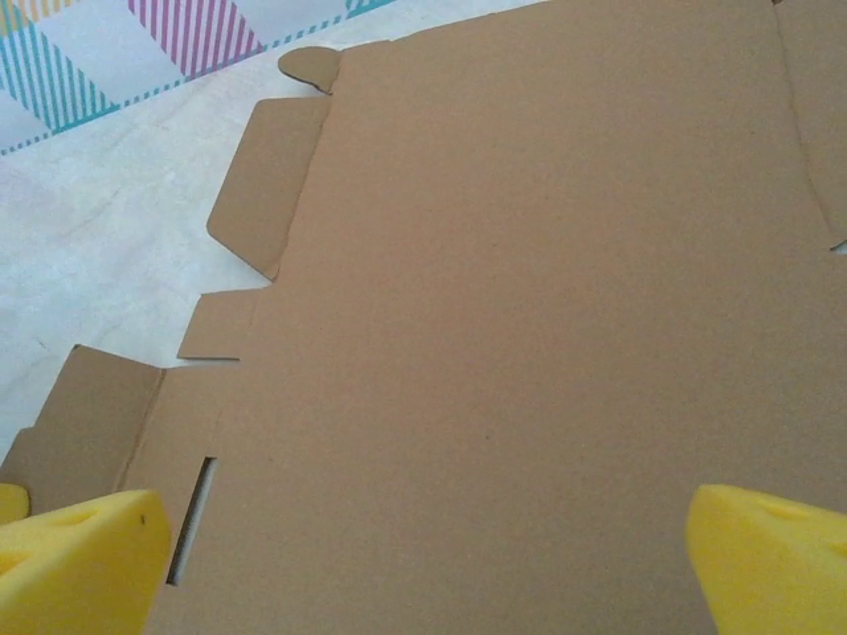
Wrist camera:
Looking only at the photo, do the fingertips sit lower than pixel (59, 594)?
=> No.
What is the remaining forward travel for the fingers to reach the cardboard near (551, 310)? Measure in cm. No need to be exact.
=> It's 15 cm.
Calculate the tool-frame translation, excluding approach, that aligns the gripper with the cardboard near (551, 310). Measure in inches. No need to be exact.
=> Move the gripper 2 in to the right and 1 in down.
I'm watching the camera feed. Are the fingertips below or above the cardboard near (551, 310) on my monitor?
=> The fingertips appear below the cardboard near (551, 310) in the frame.
